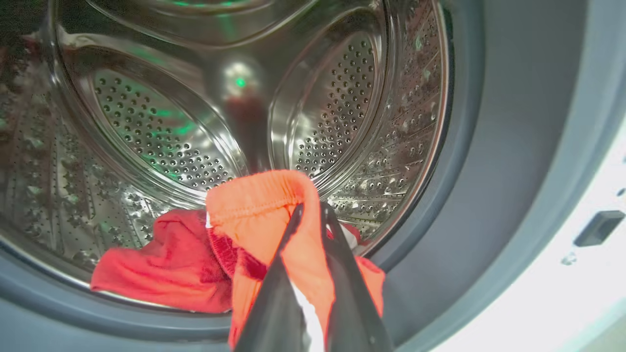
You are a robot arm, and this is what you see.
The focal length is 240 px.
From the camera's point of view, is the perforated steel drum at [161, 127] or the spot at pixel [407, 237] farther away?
perforated steel drum at [161, 127]

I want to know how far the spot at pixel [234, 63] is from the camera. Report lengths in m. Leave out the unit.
0.365

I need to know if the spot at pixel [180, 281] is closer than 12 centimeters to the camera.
no

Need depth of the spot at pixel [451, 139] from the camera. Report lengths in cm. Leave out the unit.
13.3

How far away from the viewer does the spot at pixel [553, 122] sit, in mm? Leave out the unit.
83

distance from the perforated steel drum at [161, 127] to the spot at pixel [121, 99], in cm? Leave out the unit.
7.0

